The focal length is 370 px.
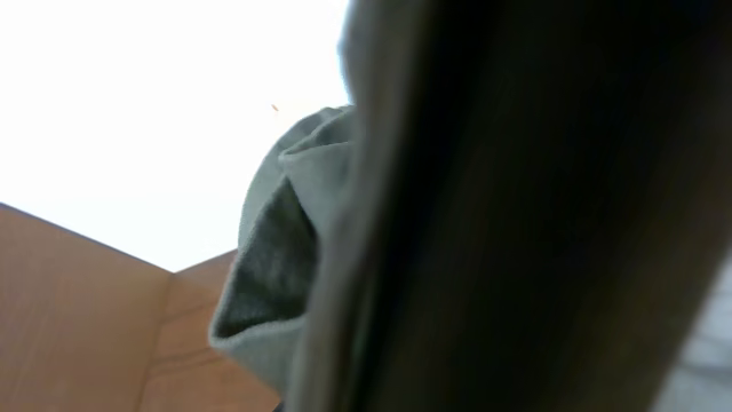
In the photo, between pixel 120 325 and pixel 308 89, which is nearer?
pixel 308 89

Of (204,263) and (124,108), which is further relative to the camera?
(204,263)

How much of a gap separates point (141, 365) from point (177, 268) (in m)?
0.142

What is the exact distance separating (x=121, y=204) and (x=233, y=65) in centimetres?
25.5

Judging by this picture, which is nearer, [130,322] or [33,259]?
[33,259]

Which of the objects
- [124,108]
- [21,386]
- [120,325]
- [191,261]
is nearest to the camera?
[124,108]

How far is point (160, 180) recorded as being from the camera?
0.414 m

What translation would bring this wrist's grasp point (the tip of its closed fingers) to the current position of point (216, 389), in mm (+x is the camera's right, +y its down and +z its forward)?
(-179, 183, 340)

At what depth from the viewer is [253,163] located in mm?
402

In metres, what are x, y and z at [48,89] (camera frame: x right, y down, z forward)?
(-0.274, -0.100, 0.314)

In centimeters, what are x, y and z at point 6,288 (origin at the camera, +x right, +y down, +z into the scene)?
(-40.4, 9.2, 41.0)

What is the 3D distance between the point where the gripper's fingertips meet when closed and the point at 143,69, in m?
0.317

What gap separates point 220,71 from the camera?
312mm

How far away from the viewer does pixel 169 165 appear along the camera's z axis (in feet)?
1.298

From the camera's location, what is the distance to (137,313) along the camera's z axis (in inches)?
20.73

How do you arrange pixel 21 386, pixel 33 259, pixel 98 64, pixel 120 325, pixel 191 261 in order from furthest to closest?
1. pixel 191 261
2. pixel 120 325
3. pixel 33 259
4. pixel 21 386
5. pixel 98 64

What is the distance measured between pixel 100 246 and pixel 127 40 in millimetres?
340

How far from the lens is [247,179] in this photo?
16.57 inches

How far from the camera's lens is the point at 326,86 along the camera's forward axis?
32.9 cm

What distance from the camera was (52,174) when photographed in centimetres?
39.3

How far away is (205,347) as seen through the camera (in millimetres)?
482

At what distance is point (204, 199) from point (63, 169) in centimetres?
14.1

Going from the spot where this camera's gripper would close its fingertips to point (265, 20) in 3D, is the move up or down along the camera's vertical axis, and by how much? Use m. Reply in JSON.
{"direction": "up", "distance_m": 0.175}

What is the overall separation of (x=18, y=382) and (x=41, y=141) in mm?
267

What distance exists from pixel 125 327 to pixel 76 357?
6.4 centimetres

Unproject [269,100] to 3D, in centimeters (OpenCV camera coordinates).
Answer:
(-9.1, -9.7, 33.8)
